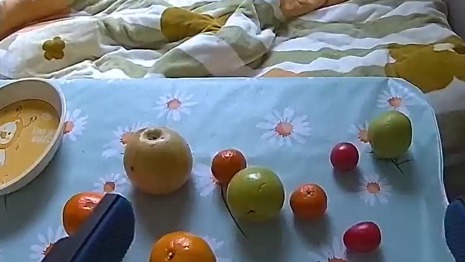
**Which direction, left or right, would the green apple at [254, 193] need to go to end up on the other side of the cherry tomato at [344, 155] as seen by the camera?**
right

**If a laser pointer held at the green apple put its dot on the cherry tomato at [344, 155], in which direction across the image was it shining, left or right?**
right

**The bowl at [9, 133] would end up on which side, right or left, if the picture were turned through 180°?**
right

